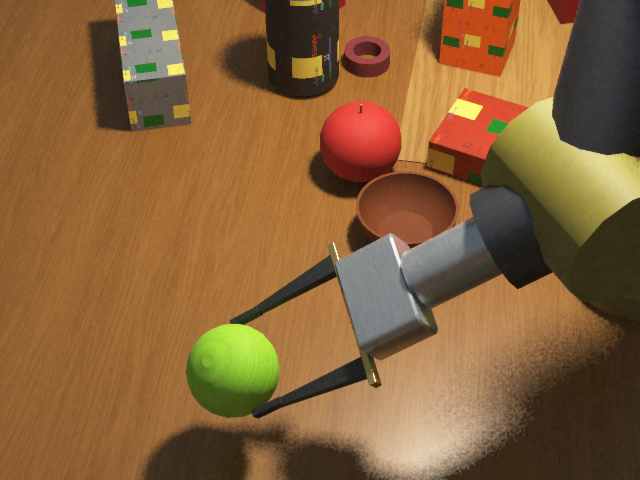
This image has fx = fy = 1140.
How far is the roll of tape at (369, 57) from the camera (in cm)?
129.2
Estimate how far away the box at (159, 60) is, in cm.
121.6
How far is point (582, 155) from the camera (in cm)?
76.2
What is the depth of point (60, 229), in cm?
112.9
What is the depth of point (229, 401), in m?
0.871
